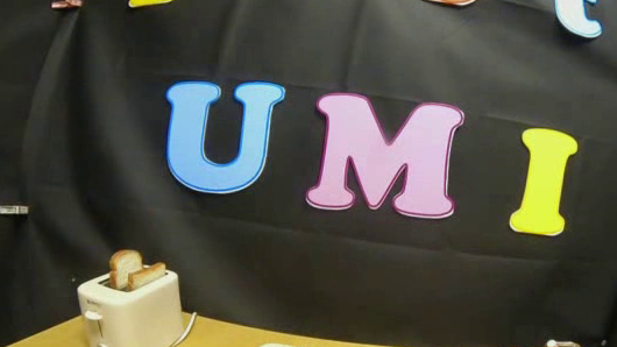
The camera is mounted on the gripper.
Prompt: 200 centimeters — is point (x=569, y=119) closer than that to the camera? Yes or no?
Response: yes

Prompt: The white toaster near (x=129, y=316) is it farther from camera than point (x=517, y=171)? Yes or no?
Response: no

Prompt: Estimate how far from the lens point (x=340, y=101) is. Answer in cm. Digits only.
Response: 88.1

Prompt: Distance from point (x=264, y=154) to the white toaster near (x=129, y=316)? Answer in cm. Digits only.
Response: 51.1

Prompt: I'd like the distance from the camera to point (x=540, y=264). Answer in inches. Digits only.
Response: 30.5

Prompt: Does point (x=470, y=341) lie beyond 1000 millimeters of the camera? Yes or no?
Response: no

